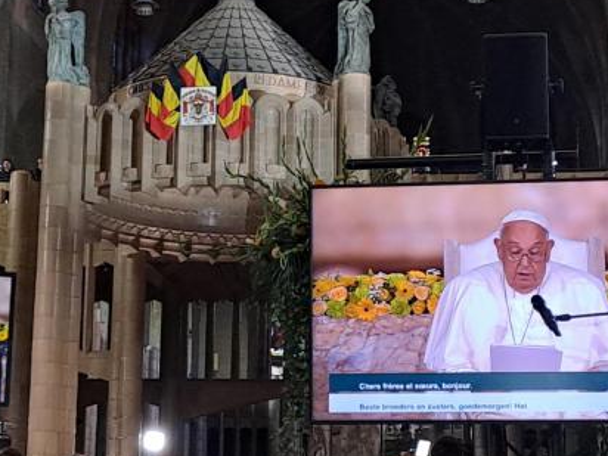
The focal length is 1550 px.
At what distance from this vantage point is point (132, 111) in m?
19.8

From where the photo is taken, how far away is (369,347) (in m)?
8.77

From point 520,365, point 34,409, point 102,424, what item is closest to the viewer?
point 520,365

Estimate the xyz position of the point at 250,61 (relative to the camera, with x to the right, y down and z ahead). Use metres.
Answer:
(-0.74, -2.29, 21.21)

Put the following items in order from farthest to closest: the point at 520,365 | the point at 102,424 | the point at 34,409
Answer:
1. the point at 102,424
2. the point at 34,409
3. the point at 520,365

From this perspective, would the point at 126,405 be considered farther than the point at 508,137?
Yes

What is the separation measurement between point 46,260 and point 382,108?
7659 mm

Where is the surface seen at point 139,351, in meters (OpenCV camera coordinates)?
(-2.17, 1.63, 20.48)

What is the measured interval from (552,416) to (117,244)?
1259 cm

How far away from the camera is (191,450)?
32.2m

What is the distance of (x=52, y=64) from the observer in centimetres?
1997

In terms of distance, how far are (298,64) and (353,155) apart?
286cm

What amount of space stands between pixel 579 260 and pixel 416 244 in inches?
35.3

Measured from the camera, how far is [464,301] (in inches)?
338

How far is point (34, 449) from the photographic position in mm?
19124

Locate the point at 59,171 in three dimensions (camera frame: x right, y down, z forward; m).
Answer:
(-3.12, -0.72, 19.73)

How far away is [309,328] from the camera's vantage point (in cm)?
940

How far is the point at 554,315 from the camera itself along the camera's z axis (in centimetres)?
842

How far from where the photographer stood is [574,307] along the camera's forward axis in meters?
8.44

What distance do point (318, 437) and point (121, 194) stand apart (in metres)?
9.39

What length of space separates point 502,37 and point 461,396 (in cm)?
240

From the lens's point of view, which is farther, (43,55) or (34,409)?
(43,55)

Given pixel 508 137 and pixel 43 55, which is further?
pixel 43 55
